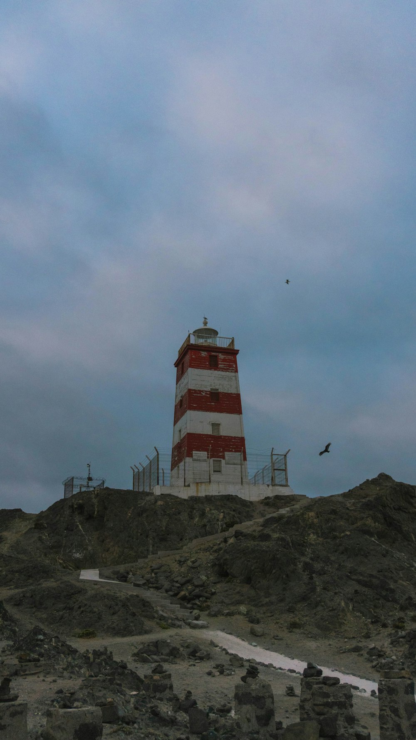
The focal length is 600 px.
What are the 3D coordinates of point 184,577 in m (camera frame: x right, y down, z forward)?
(-1.06, 9.33, 26.91)

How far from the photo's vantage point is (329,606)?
2245 centimetres

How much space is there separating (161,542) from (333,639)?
1415cm

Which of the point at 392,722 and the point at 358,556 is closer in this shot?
the point at 392,722

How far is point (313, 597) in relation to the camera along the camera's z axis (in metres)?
23.1

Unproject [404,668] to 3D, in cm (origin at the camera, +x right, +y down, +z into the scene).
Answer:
(514, 782, 1566)

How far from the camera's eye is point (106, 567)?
3119 cm

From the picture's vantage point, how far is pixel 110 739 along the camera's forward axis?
884 centimetres

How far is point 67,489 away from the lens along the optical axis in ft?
131

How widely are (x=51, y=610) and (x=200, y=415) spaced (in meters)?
21.6

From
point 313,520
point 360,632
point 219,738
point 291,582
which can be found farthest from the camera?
point 313,520

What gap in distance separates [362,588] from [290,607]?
3.09 m

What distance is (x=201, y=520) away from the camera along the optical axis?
3459cm

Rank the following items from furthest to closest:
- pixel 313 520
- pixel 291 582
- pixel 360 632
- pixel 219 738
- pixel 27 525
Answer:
pixel 27 525
pixel 313 520
pixel 291 582
pixel 360 632
pixel 219 738

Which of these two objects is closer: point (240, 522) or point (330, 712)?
point (330, 712)

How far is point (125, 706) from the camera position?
10.4m

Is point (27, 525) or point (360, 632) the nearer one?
point (360, 632)

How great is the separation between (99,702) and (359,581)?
16659mm

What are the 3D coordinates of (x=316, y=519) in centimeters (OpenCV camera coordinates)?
(542, 747, 2988)

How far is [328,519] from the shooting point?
97.9ft

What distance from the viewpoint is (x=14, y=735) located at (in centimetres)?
741

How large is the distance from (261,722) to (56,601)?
1361 cm

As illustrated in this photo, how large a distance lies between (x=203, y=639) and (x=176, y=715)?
8.38 meters
